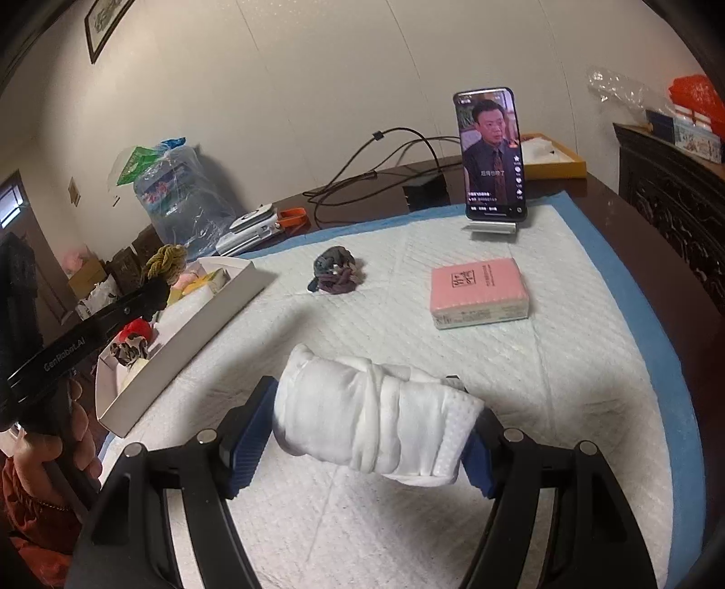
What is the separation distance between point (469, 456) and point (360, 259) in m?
0.28

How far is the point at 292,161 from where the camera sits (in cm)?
76.5

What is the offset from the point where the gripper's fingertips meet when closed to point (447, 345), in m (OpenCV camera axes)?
(0.063, -0.009, 0.065)

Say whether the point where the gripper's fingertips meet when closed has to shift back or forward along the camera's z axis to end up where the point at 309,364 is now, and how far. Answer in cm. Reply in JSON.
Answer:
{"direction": "back", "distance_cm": 3.4}

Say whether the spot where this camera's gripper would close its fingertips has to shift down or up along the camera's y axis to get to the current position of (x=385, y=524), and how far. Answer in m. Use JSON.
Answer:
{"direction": "down", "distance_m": 0.077}

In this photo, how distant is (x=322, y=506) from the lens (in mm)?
130

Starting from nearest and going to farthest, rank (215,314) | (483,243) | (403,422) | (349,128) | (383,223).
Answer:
(403,422) → (483,243) → (215,314) → (383,223) → (349,128)

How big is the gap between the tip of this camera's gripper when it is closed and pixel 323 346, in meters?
0.11

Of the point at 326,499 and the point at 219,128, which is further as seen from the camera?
the point at 219,128

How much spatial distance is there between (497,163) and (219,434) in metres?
0.33

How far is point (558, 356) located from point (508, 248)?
0.463ft

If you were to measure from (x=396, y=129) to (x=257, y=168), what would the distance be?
18.83 inches

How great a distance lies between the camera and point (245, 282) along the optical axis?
34.3 cm

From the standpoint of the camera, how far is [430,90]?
20.68 inches

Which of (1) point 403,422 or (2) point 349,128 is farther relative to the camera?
(2) point 349,128

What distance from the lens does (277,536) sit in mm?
119

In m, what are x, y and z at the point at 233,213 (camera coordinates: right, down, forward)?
(-0.438, -0.323, 0.861)

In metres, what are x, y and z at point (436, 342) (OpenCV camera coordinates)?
(0.056, 0.026, 0.200)

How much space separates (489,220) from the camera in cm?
28.3

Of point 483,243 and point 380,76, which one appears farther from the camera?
point 380,76

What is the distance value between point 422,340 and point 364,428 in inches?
5.30

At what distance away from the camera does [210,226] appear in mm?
799

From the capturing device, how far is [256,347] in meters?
0.27

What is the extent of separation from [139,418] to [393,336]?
319mm

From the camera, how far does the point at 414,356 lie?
0.644 ft

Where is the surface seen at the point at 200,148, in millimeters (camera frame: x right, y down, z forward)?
(-592, -585, 792)

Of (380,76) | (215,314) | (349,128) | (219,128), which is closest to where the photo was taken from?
(215,314)
